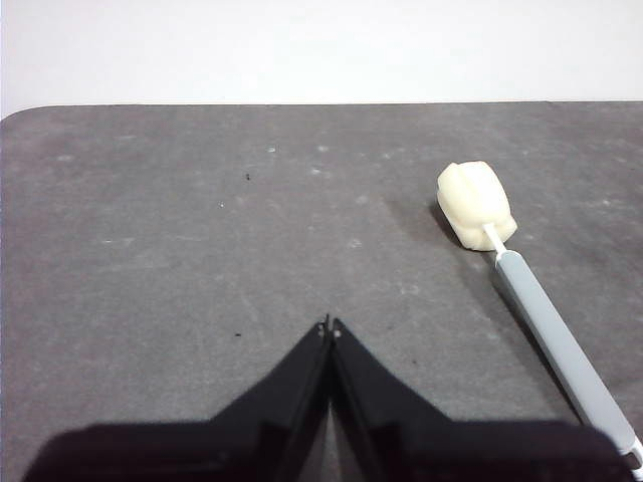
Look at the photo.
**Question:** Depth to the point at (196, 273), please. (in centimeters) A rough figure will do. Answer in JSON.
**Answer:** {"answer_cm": 34}

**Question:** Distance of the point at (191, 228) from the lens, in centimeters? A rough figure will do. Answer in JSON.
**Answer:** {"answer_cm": 40}

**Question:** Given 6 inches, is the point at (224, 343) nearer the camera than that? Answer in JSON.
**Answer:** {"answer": false}

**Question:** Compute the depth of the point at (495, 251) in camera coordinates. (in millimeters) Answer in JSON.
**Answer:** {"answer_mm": 385}

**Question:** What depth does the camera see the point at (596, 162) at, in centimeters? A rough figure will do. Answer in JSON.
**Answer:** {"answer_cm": 56}

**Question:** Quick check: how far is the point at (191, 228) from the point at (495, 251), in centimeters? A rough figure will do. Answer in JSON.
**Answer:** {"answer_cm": 26}

